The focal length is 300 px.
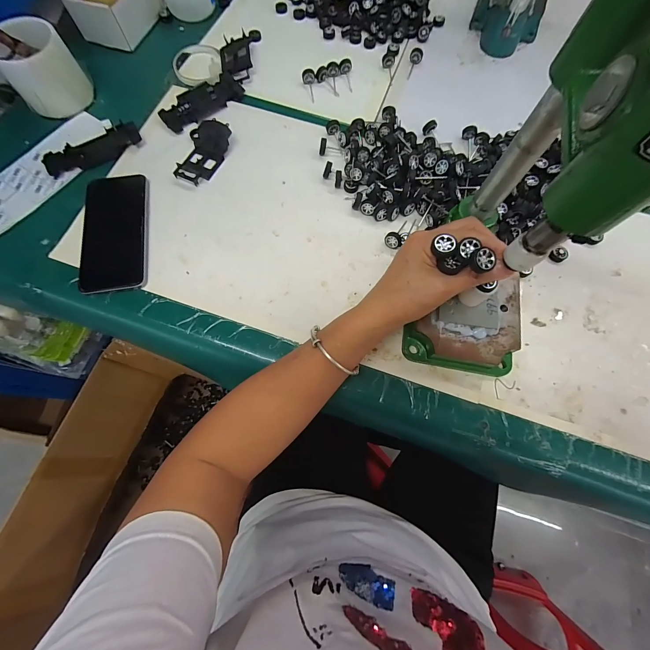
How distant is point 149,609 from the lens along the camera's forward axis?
0.162 m

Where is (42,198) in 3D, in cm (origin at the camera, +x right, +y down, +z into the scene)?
(-36.4, -16.3, 39.0)

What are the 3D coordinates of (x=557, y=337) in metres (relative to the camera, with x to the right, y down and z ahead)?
(0.265, 0.014, 0.345)

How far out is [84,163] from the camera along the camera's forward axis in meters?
0.404

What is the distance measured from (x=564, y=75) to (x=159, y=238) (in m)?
0.406

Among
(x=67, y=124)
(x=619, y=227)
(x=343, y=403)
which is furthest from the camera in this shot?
(x=67, y=124)

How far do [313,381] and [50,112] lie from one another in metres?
0.519

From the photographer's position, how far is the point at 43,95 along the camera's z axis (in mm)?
401

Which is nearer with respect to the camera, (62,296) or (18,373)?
(62,296)

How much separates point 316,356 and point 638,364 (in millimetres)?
363

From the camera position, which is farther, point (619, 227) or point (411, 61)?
point (411, 61)

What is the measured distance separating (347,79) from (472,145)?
0.220 m

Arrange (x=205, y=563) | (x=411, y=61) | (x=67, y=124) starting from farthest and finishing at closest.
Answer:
(x=411, y=61), (x=67, y=124), (x=205, y=563)

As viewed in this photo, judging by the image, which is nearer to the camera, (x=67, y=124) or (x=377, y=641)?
(x=377, y=641)

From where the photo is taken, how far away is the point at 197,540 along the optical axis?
20.1 cm

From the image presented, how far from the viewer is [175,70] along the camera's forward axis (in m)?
0.464

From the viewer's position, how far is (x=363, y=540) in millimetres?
350

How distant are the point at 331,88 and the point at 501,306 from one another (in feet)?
1.344

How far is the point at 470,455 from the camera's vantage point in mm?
346

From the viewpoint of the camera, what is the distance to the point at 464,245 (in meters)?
0.246

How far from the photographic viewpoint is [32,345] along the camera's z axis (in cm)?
58.5

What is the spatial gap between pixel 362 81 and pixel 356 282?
0.343 m

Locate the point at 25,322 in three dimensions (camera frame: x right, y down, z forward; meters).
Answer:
(-0.560, -0.005, 0.568)
